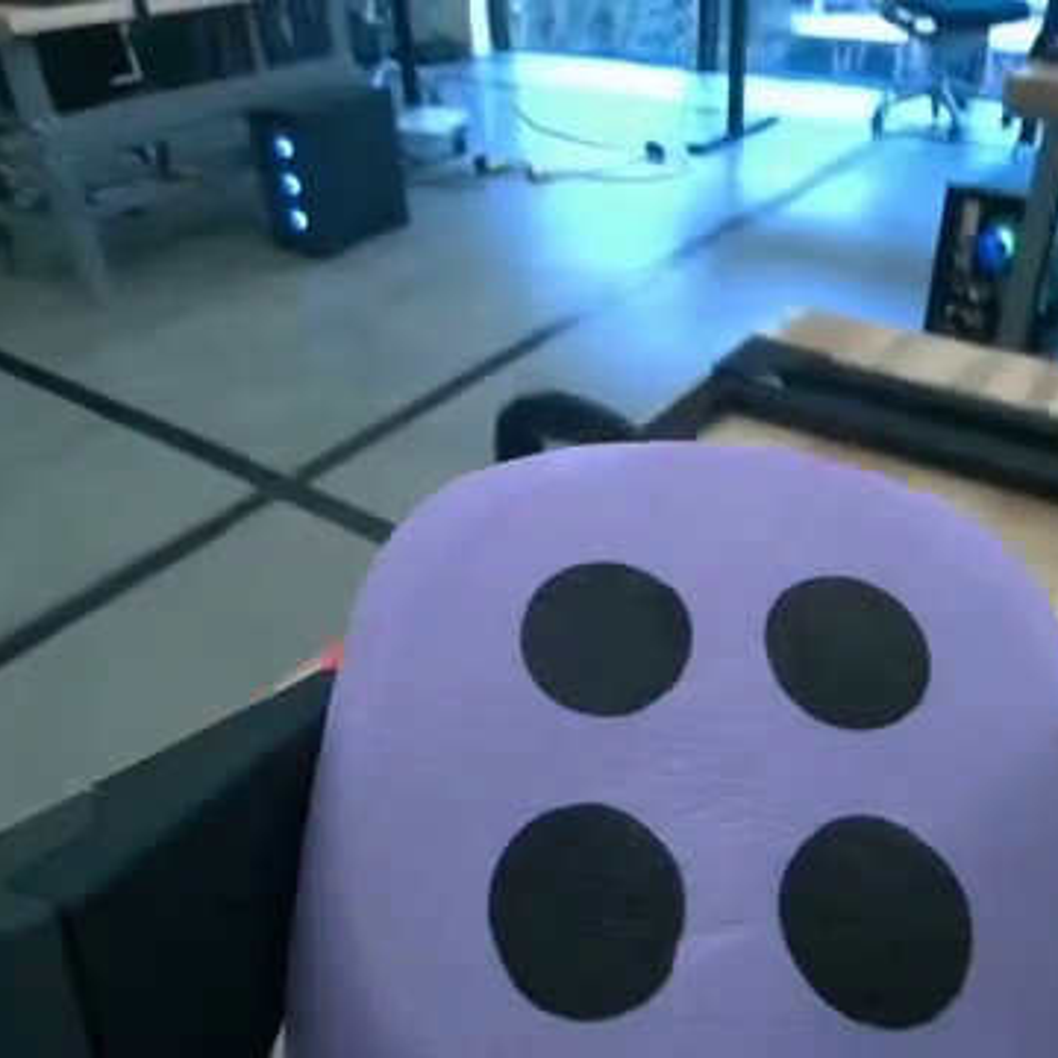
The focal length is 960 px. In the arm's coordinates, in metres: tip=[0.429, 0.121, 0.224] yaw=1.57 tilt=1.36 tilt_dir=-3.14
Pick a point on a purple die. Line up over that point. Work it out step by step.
Purple die: at (715, 824)
Spot straight below the gripper: (720, 703)
Gap right in the picture ≈ -0.002 m
Gap up in the picture ≈ -0.024 m
Picture right, in the arm's axes = (cos(yaw), sin(yaw)) = (cos(1.57), sin(1.57)) = (0.001, 1.000)
Picture up, in the arm's axes = (-sin(yaw), cos(yaw)) = (-1.000, 0.001)
Move = gap right × picture right + gap up × picture up = -0.002 × (0.001, 1.000) + (-0.024) × (-1.000, 0.001) = (0.024, -0.002) m
Goal = tip + move = (0.429, 0.121) + (0.024, -0.002) = (0.453, 0.119) m
Length of the move = √(0.024² + (-0.002)²) = 0.024 m
Lined up already (within 0.02 m)? 0.024 ≥ 0.02, so no
